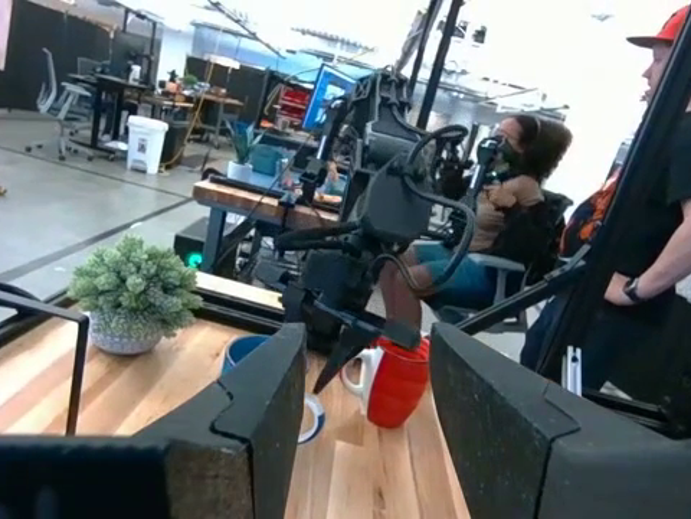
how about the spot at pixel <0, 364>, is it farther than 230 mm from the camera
Yep.

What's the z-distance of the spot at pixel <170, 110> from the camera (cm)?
528.5 cm.

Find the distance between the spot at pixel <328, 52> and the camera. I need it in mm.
4766 mm.

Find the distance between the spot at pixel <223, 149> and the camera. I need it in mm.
5764 mm.

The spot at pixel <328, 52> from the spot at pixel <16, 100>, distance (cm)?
328.2 cm.

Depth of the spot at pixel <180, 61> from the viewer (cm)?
502.5 cm.

